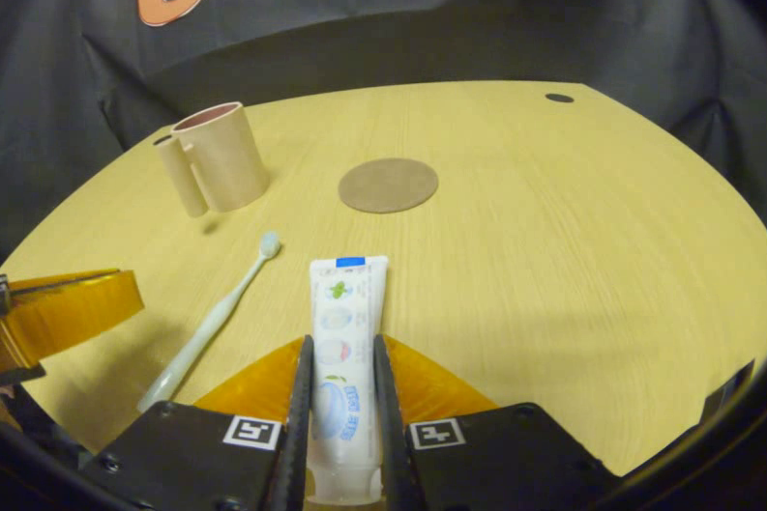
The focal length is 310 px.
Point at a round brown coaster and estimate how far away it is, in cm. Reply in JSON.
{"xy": [388, 184], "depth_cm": 28.0}
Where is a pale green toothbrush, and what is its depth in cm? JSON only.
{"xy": [209, 326], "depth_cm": 17.0}
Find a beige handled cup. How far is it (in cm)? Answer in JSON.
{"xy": [221, 156], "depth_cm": 26.5}
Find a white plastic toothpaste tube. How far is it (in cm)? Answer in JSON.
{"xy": [341, 335], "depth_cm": 13.1}
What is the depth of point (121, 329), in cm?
17.6
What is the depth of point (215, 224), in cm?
27.9
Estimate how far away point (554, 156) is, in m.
0.272
